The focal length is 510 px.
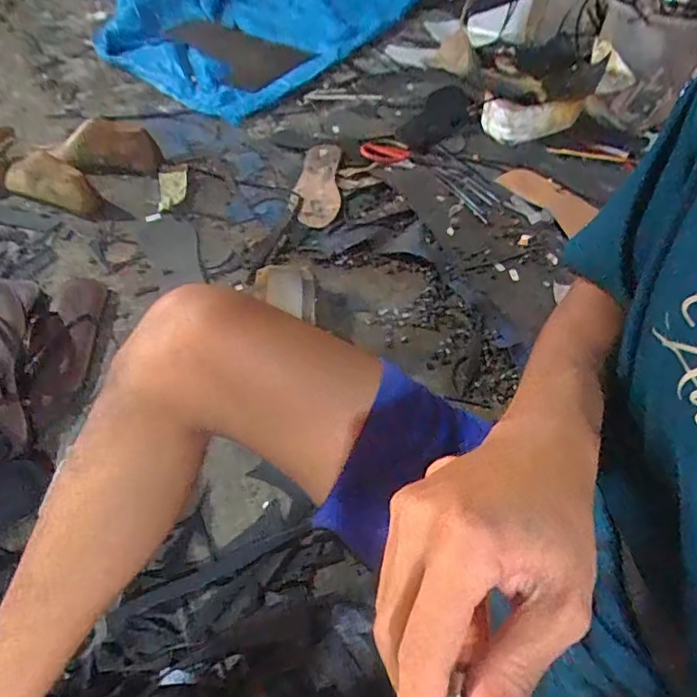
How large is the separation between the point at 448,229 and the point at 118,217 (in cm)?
57.6

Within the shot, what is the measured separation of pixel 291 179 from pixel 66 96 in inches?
20.71

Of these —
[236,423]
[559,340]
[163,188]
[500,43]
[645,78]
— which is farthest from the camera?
[500,43]

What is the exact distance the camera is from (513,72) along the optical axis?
3.599 feet

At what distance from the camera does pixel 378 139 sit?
1.115m

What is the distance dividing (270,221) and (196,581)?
0.604 m

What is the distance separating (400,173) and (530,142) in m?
0.291

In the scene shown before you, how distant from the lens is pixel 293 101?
1255 millimetres

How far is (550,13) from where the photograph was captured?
1.246 m

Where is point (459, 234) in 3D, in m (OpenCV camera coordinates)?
(0.196, -0.202, 0.908)

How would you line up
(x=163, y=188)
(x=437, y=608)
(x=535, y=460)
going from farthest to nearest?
(x=163, y=188) → (x=535, y=460) → (x=437, y=608)

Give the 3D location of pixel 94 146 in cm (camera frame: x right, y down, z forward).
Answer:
(-43.1, -34.2, 87.0)

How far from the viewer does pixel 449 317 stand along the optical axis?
2.616 ft

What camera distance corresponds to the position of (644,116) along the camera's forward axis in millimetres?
1105

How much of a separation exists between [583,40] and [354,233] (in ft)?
2.653

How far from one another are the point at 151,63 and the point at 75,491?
1.119 meters

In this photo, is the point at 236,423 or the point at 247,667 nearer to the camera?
the point at 236,423

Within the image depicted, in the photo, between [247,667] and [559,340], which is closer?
[559,340]

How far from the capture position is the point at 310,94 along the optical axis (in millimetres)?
1291

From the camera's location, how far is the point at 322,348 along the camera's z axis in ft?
1.324

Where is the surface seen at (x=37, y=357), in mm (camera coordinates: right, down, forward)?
(-394, 12, 650)

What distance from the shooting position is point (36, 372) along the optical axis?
2.109 feet

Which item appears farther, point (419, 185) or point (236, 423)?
point (419, 185)
